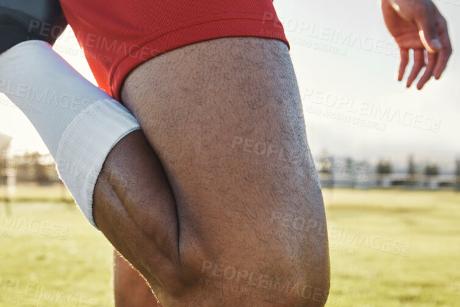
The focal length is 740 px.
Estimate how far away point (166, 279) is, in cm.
72.0
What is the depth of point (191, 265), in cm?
71.1
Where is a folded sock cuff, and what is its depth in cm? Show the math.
Position in the image: (91, 148)
Opposite edges: (72, 195), (111, 98)
Span in the image = √((111 − 72)² + (195 − 98)²) = 105 px
Physical span ≈ 10.6 cm
Distance from the camera = focal length × physical span ÷ span in the image = 740 × 10.6 ÷ 105 = 74.7 cm
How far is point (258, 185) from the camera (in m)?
0.701
